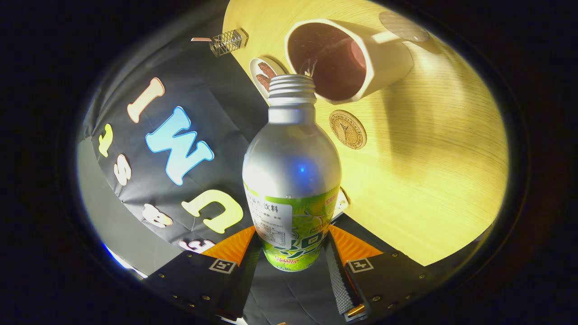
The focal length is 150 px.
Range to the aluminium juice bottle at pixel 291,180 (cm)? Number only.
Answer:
7.1
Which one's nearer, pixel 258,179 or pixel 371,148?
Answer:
pixel 258,179
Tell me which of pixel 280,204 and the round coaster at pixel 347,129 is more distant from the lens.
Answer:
round coaster at pixel 347,129
